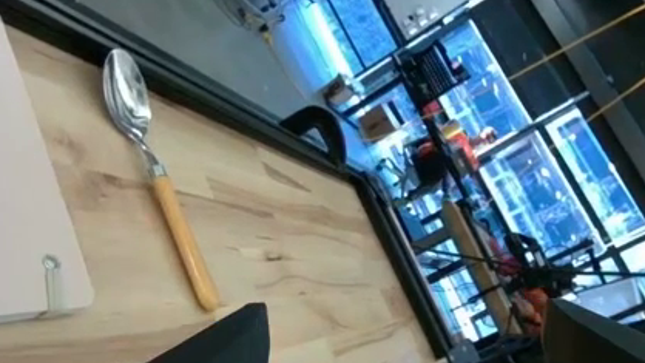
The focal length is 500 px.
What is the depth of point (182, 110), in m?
0.44
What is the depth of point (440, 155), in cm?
380.7
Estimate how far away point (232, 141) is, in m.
0.49
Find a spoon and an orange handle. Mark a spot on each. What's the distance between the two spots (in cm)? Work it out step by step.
Spoon: pixel (127, 93), depth ≈ 33.9 cm
Orange handle: pixel (205, 292), depth ≈ 33.0 cm
Gap in the image plane ≈ 14.6 cm
Depth gap = 33.9 - 33.0 = 0.9 cm
Distance = √(gap in the image plane² + depth gap²) = √(14.6² + 0.9²) = 14.6 cm
